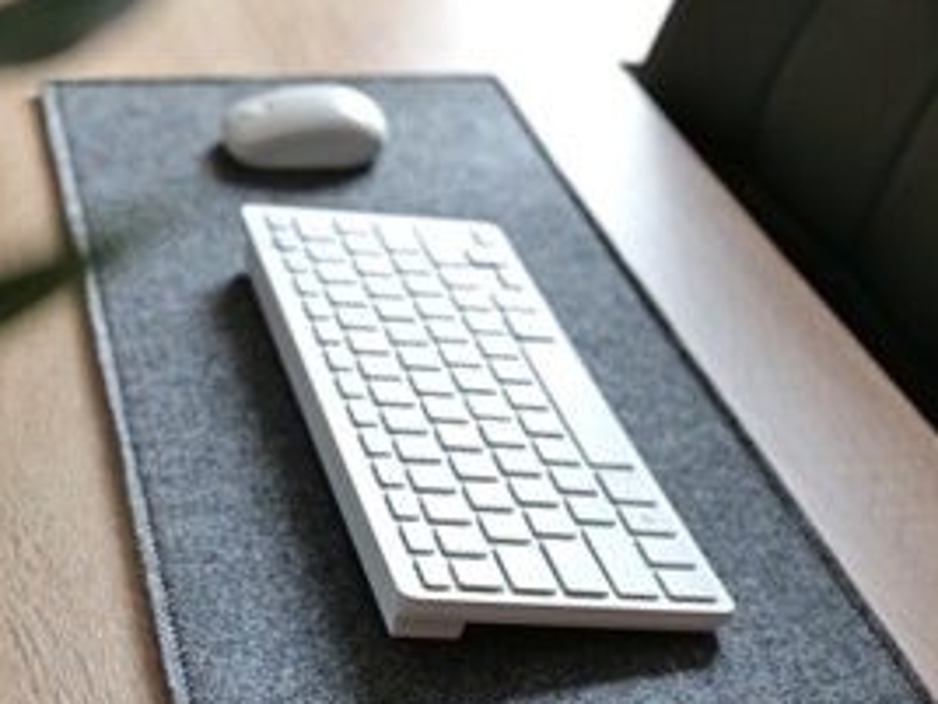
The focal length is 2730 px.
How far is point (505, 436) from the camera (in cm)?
118.3
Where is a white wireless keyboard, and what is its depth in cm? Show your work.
Location: (467, 432)
Edge pixels: (274, 208), (635, 628)
Size in pixels = sqrt((635 - 274)**2 + (628 - 208)**2) = 554 px
Actual size ~ 23.9 cm
Distance = focal length * actual size / size in pixels = 2730 * 23.9 / 554 = 117.8 cm
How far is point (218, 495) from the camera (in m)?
1.167
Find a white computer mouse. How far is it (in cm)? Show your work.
Location: (306, 127)
Edge pixels: (222, 131), (383, 127)
Size in pixels = sqrt((383 - 222)**2 + (131 - 127)**2) = 161 px
Actual size ~ 8.4 cm
Distance = focal length * actual size / size in pixels = 2730 * 8.4 / 161 = 142.4 cm
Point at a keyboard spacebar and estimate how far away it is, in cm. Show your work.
Location: (582, 408)
Edge pixels: (540, 344), (624, 464)
Size in pixels = sqrt((624 - 540)**2 + (464 - 344)**2) = 146 px
Actual size ~ 6.5 cm
Distance = focal length * actual size / size in pixels = 2730 * 6.5 / 146 = 121.5 cm
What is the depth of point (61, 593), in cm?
112.1
